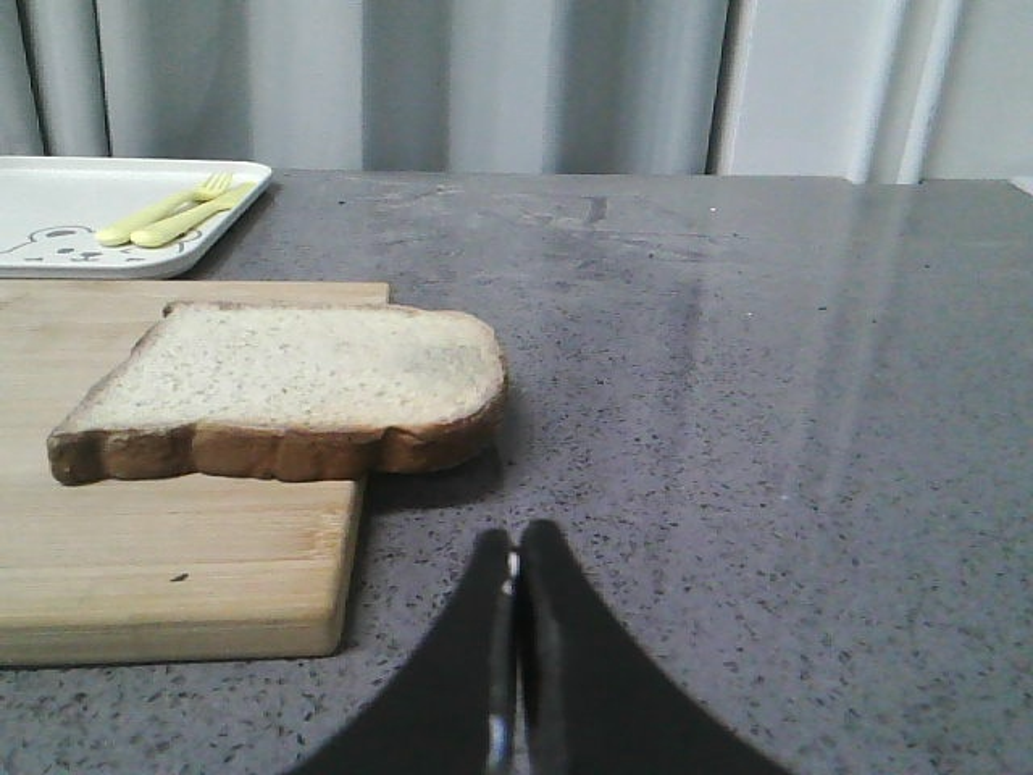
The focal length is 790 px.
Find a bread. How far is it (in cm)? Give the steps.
Pixel: (292, 393)
Endpoints: (87, 395), (506, 389)
Apparent size = sqrt((506 - 87)^2 + (395 - 389)^2) = 419 px
True size: about 13.9 cm
Depth = focal length * true size / apparent size = 790 * 13.9 / 419 = 26.2 cm
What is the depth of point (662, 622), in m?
0.23
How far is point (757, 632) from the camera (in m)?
0.22
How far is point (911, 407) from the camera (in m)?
0.34
